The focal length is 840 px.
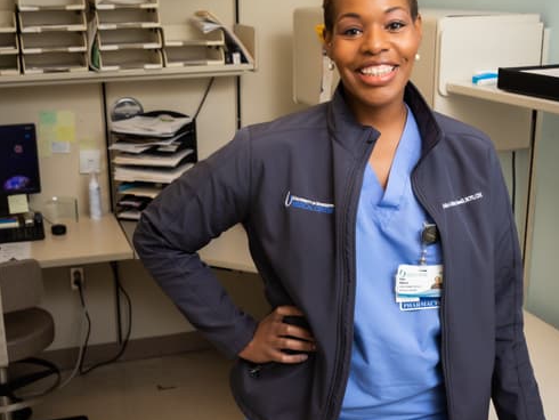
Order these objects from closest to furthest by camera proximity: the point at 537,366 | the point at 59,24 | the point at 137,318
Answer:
the point at 537,366 → the point at 59,24 → the point at 137,318

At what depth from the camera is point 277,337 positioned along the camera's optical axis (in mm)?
1506

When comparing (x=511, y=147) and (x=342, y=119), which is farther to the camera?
(x=511, y=147)

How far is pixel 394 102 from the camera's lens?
1491 millimetres

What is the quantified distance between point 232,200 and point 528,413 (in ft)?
2.36

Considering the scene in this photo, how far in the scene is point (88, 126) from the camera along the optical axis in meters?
3.73

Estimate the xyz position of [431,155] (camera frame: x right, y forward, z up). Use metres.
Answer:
(0.27, 1.47, 0.09)

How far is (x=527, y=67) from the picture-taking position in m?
2.17

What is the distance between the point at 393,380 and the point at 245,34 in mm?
2481

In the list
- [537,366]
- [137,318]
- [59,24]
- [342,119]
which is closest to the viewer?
[342,119]

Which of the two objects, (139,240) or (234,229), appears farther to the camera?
(234,229)

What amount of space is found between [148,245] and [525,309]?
1535 millimetres

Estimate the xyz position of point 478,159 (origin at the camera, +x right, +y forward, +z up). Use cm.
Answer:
(36, 150, 9)

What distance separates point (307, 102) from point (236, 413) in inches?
52.6

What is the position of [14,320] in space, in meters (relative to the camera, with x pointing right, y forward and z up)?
(-1.02, 3.21, -0.42)

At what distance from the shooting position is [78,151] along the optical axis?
3736 mm

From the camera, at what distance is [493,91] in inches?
85.7

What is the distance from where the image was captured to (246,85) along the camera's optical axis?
391 centimetres

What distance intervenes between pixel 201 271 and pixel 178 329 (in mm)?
2551

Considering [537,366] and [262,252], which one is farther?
[537,366]

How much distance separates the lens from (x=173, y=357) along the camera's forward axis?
13.4ft

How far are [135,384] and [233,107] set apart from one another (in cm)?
135

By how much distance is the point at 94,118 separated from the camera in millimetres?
3726
